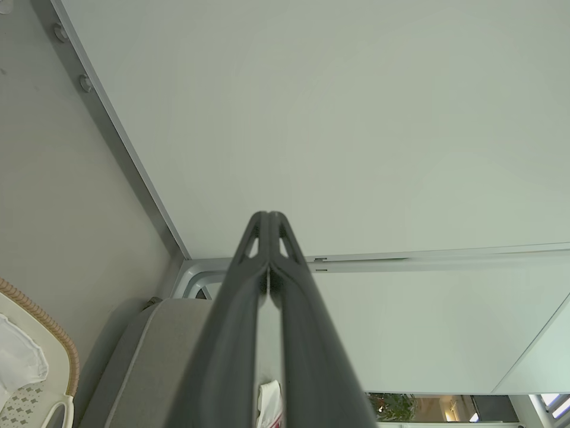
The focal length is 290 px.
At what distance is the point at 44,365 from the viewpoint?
1.199 ft

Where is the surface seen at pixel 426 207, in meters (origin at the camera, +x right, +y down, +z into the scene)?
(0.345, -0.016, 0.732)

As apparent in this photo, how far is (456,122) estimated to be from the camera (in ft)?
2.014

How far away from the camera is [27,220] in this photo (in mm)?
471

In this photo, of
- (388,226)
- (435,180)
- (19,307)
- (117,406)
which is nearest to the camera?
(19,307)

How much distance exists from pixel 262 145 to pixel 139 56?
0.306 m

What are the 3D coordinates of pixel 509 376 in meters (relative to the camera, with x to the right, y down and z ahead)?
(0.866, 0.625, 1.108)

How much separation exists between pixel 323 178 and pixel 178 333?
0.502 m

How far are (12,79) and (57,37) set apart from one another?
7.08 inches

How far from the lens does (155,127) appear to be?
64.0 centimetres

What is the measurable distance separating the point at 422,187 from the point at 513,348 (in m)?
0.777

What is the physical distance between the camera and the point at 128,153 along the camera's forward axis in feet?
2.223

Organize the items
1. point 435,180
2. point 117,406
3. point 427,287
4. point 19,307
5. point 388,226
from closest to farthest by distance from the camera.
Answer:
point 19,307 < point 117,406 < point 435,180 < point 388,226 < point 427,287

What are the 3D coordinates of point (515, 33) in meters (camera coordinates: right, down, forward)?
(0.402, -0.315, 0.522)

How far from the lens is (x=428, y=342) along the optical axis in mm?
1010

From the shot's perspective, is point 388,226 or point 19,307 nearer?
point 19,307

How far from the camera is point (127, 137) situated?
0.654 meters

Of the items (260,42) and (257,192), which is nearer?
(260,42)

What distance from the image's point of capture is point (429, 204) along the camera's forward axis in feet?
2.388

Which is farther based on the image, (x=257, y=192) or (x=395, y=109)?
(x=257, y=192)

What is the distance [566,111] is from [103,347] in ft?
3.578

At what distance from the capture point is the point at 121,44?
0.547m

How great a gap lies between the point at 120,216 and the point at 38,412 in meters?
0.471
